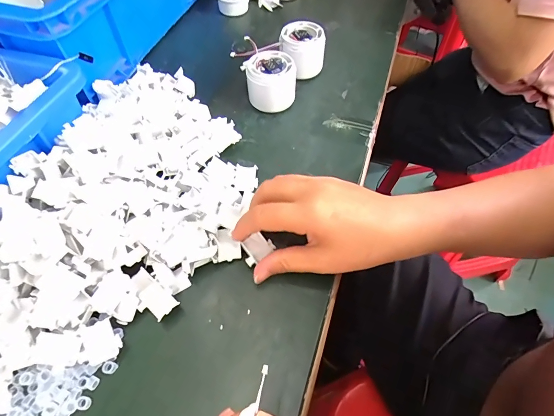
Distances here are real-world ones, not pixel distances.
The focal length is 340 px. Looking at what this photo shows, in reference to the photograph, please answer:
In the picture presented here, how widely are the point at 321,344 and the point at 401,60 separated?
1464 mm

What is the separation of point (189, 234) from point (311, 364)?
0.151 metres

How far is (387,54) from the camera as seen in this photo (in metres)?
0.503

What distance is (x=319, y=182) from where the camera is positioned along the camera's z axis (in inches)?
10.68

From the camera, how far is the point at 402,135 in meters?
0.742

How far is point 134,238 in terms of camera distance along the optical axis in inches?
11.59

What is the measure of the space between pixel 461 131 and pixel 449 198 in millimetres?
456

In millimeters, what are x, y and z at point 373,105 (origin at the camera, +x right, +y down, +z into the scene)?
(122, -129, 424)

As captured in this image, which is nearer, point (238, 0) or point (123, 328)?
point (123, 328)

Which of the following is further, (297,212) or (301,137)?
(301,137)

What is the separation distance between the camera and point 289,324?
27.5 centimetres

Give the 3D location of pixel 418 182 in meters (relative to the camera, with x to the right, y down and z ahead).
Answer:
(0.566, -0.104, 1.343)

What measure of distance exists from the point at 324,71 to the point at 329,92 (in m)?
0.040

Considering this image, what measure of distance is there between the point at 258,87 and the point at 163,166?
0.477 ft

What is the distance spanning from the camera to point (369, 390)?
0.497 metres

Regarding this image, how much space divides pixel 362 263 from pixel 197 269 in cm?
14.4

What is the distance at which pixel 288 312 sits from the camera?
279 mm

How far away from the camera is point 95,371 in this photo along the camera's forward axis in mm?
256

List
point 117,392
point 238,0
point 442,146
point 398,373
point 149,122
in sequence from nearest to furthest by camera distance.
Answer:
point 117,392, point 149,122, point 398,373, point 238,0, point 442,146

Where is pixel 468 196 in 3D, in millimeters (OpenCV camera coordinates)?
(176, -11, 308)

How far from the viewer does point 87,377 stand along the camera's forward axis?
0.253 metres

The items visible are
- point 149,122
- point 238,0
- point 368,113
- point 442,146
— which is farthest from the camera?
point 442,146

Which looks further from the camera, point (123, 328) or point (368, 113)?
point (368, 113)
